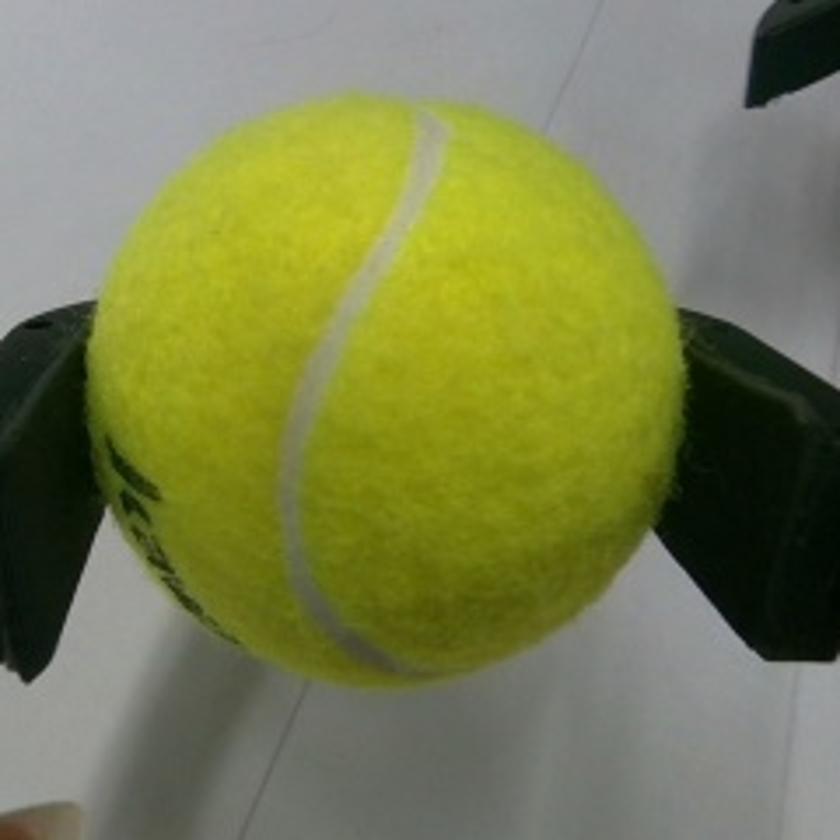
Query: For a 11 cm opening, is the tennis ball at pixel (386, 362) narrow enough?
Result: yes
